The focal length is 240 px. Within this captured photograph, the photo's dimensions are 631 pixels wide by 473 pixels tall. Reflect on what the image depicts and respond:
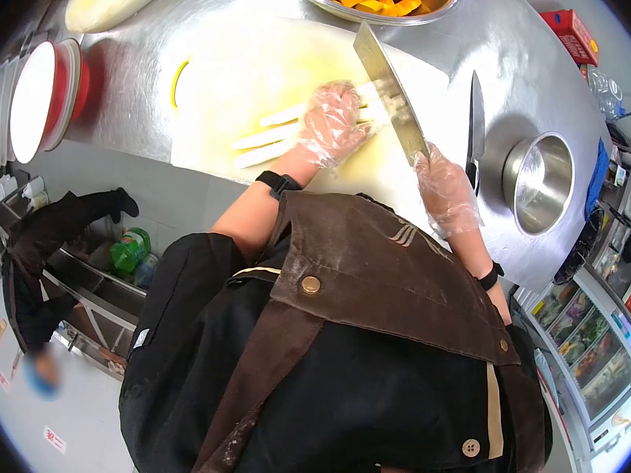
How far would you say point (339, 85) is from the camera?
309 millimetres

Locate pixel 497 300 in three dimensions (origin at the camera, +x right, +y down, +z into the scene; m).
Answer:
(0.251, 0.086, 0.256)

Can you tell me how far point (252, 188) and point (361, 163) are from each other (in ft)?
0.713

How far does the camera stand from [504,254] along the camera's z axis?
56.9 cm

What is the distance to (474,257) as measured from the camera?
25.7 cm

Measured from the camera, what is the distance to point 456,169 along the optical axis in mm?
255

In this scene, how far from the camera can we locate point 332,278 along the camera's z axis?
0.167 meters

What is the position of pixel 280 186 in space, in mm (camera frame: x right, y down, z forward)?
(-47, -66, 314)

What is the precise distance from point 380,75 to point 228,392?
0.443 meters

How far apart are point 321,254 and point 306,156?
0.200 meters

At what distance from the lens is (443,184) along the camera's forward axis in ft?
0.843

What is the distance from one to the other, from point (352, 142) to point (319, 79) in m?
0.136

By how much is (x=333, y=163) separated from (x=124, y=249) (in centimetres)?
154.0

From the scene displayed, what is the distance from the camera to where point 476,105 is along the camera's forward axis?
36.4cm

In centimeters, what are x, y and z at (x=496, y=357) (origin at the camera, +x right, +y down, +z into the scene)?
(14.8, 9.8, 13.8)

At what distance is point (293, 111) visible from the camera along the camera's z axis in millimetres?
364

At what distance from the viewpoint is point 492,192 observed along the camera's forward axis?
46.9 cm

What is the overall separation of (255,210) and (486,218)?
554 millimetres
